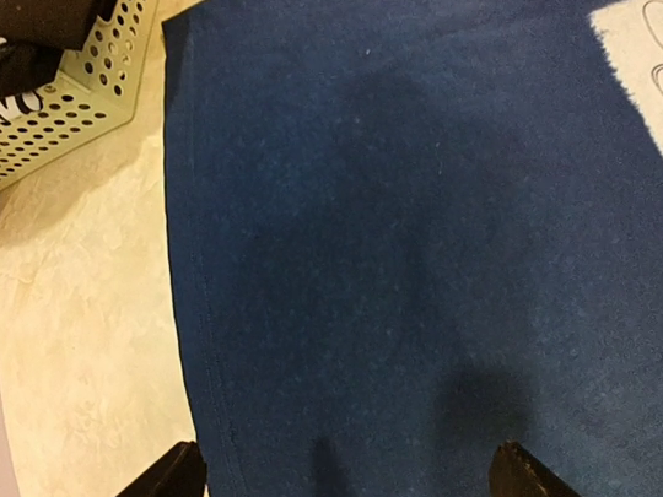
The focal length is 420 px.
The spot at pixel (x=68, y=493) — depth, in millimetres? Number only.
229

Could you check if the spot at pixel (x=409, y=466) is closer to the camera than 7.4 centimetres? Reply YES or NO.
NO

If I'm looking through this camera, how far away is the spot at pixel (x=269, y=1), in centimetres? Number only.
25.3

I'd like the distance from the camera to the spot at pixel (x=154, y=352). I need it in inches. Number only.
8.8

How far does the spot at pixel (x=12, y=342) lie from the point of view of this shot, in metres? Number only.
0.280

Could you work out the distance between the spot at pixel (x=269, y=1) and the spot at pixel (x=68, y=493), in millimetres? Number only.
381

